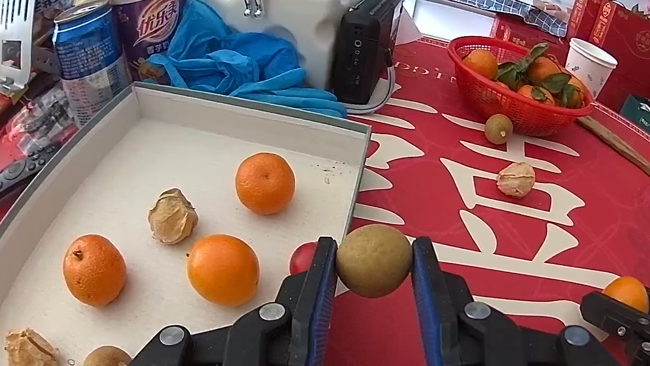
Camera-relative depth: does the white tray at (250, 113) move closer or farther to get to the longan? Closer.
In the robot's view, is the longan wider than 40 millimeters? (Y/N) N.
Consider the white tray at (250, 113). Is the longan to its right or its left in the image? Right.
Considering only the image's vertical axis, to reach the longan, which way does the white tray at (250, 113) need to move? Down.
